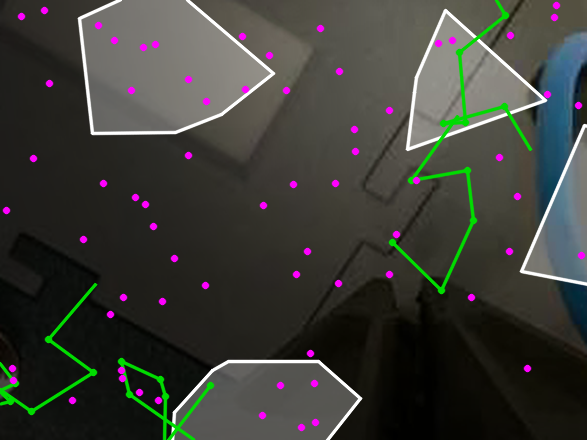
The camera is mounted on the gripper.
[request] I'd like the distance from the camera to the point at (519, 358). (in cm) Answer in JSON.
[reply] {"answer_cm": 10.3}
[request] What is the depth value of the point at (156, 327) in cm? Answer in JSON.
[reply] {"answer_cm": 16.7}
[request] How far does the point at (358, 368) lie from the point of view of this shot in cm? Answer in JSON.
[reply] {"answer_cm": 10.2}
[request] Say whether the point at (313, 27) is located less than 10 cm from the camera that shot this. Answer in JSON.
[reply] {"answer": false}
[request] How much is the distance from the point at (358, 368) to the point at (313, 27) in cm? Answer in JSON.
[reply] {"answer_cm": 6.5}
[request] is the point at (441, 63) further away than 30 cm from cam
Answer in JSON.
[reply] {"answer": false}
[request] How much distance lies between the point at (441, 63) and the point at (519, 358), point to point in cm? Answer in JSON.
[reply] {"answer_cm": 5.9}
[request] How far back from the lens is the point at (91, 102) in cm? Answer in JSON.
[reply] {"answer_cm": 15.3}
